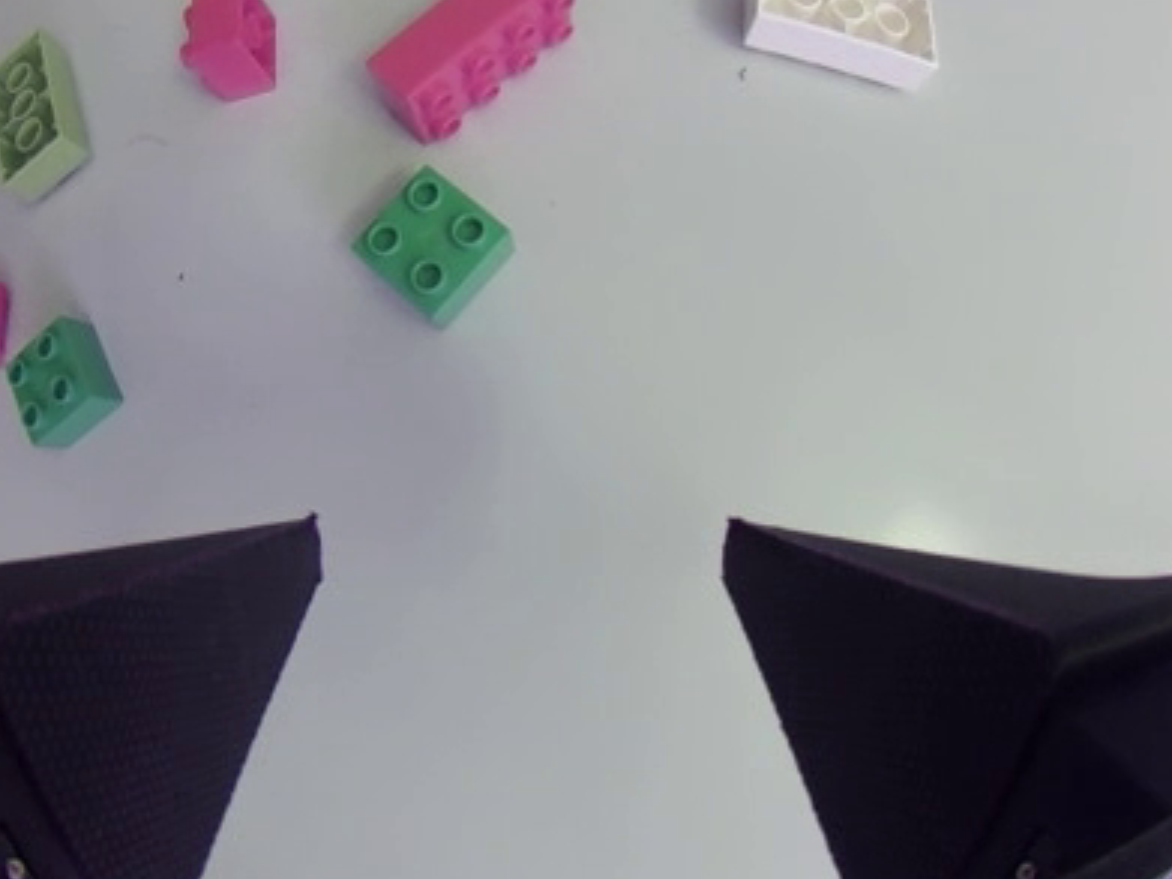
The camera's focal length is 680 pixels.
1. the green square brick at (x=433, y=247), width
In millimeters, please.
35 mm
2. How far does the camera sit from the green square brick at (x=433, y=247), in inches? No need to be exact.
7 in
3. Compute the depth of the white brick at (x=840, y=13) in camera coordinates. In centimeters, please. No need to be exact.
18 cm
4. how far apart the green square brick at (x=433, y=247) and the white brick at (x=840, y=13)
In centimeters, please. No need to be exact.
15 cm
